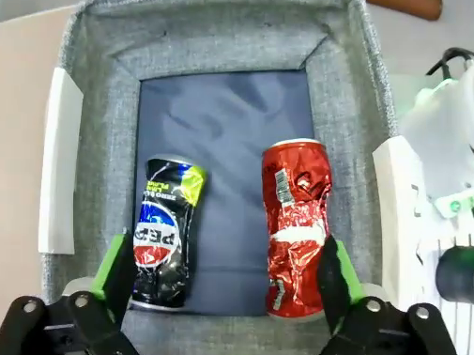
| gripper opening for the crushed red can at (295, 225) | 4.4 cm. |
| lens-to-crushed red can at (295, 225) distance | 22.8 cm. |
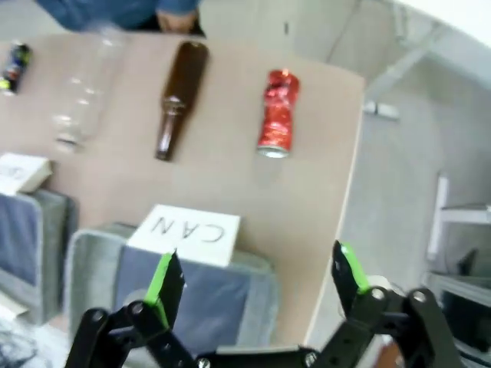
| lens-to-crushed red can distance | 39.2 cm. |
